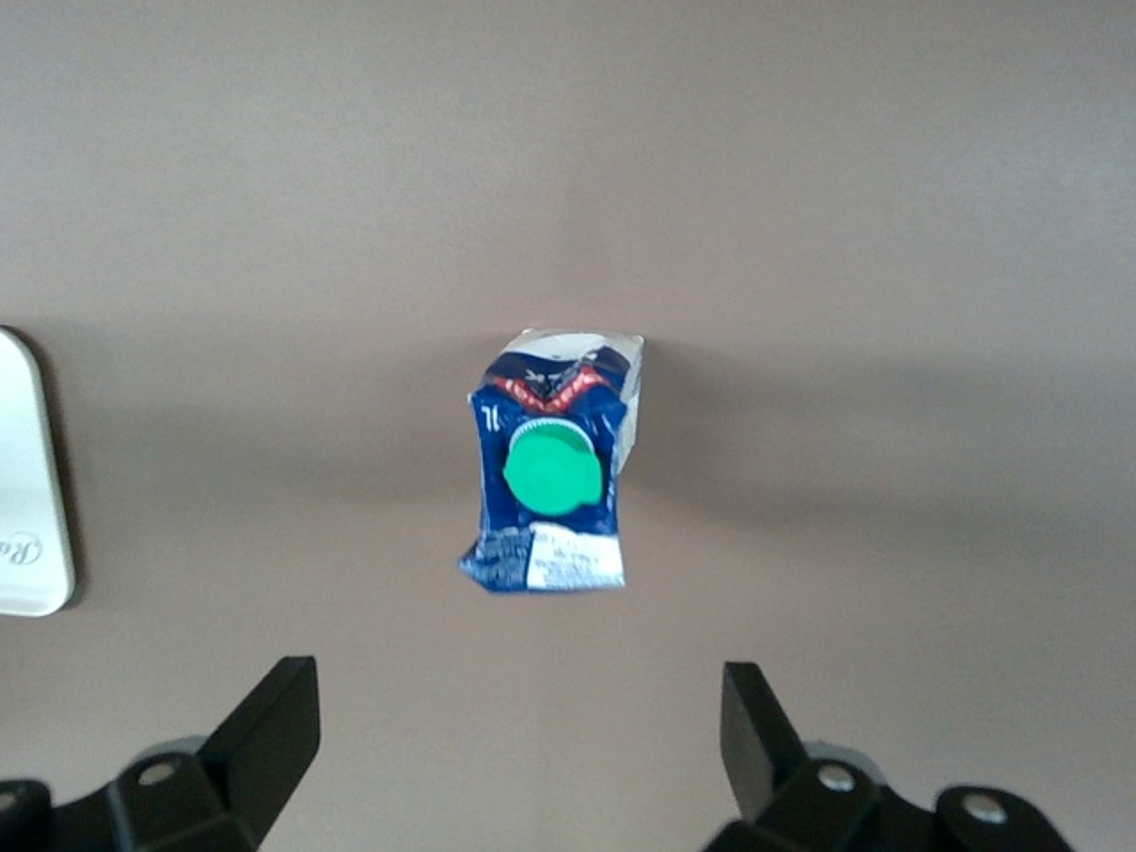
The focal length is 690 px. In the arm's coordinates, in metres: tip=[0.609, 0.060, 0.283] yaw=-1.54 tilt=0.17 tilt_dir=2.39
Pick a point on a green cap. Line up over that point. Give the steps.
Green cap: at (554, 474)
Where the gripper would land: (569, 535)
Offset right in the image ≈ -0.004 m
Offset up in the image ≈ 0.024 m
Image right, in the arm's axes = (cos(yaw), sin(yaw)) = (cos(-1.54), sin(-1.54)) = (0.031, -1.000)
Image up, in the arm's axes = (-sin(yaw), cos(yaw)) = (1.000, 0.031)
Move = offset right × image right + offset up × image up = -0.004 × (0.031, -1.000) + 0.024 × (1.000, 0.031) = (0.024, 0.005) m
New position = tip + move = (0.609, 0.060) + (0.024, 0.005) = (0.633, 0.065) m
Distance to move = √(0.024² + 0.005²) = 0.025 m
Lined up before moving (within 0.02 m)? 0.025 ≥ 0.02, so no
